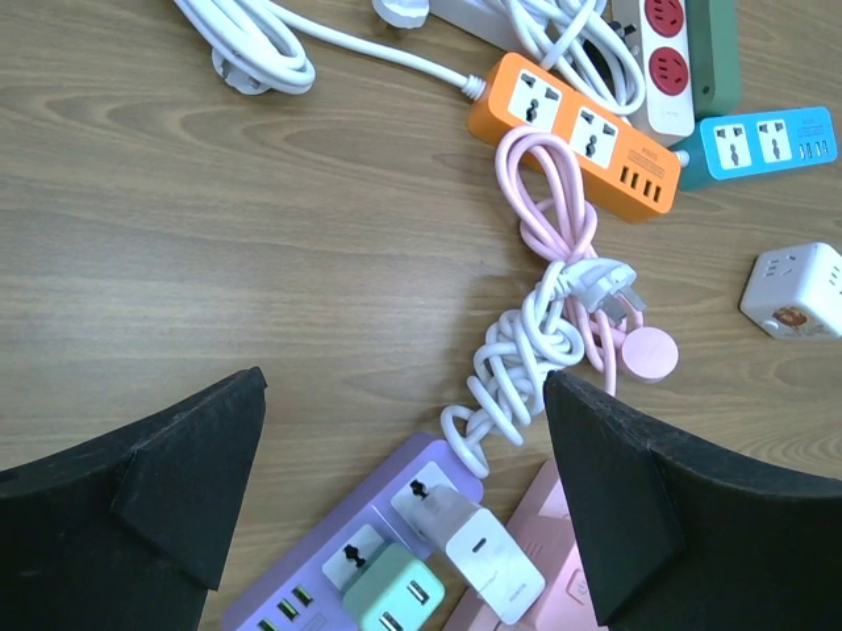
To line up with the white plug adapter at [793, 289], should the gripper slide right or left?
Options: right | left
right
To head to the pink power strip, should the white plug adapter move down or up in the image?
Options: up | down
down
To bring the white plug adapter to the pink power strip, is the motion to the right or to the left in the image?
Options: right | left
left
